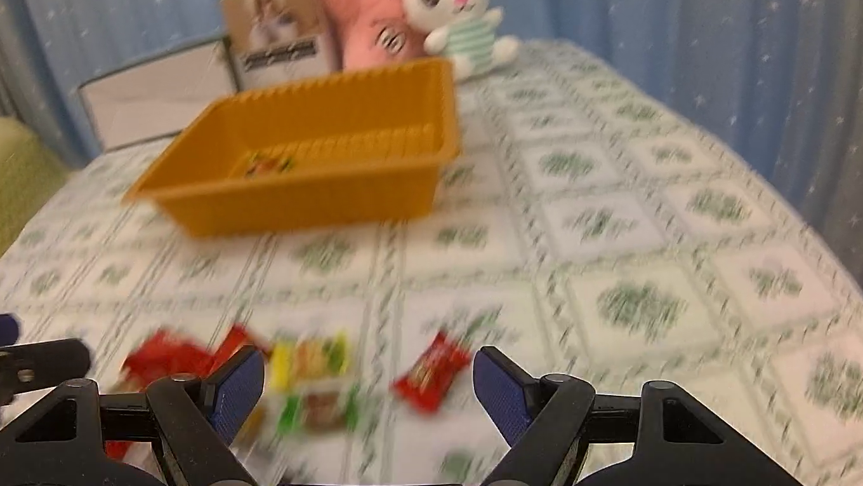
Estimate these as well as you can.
How big is the red candy wrapper at [424, 385] along its longest side? A rough figure will do. Write numbers in words.
Answer: Thirty-six millimetres
How far from the orange plastic tray at [368, 141] is the red candy wrapper at [424, 385]? A rough figure will do. Write numbers in words.
Answer: Three hundred twenty millimetres
Depth reading at the orange plastic tray at [368, 141]? A rough figure will do. Write numbers in words.
Answer: Four hundred eighty-six millimetres
